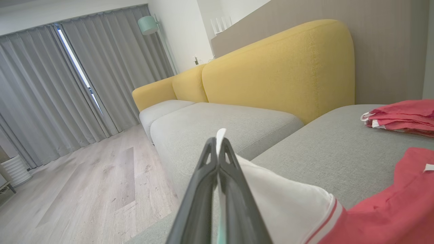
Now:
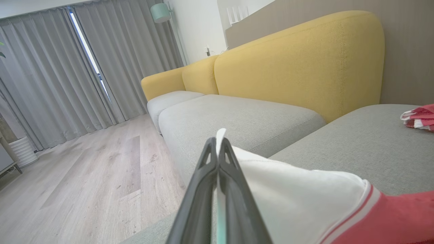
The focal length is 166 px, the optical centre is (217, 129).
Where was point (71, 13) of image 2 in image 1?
[59, 30]
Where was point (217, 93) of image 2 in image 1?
[207, 100]
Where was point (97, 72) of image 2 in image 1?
[88, 86]
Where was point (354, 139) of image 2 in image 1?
[320, 141]
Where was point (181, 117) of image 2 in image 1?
[170, 127]
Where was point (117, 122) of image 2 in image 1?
[110, 135]
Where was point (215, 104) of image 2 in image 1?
[203, 113]
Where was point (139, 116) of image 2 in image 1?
[133, 127]
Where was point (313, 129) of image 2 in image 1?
[292, 132]
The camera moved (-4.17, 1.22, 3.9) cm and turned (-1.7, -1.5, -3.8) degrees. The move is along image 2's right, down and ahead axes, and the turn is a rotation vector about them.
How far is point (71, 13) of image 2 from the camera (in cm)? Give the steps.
Match in image 1: (59, 30)
Lens distortion: too large to triangulate
Estimated depth ≈ 244.9 cm
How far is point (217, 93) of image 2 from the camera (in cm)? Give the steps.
Match in image 1: (207, 100)
Lens distortion: small
Corrected for the turn = (207, 100) rotated by (1.7, 1.5, 3.8) degrees = (213, 94)
Shift in x = 213 - 217 = -4 px, too small to triangulate
Estimated depth ≈ 160.1 cm
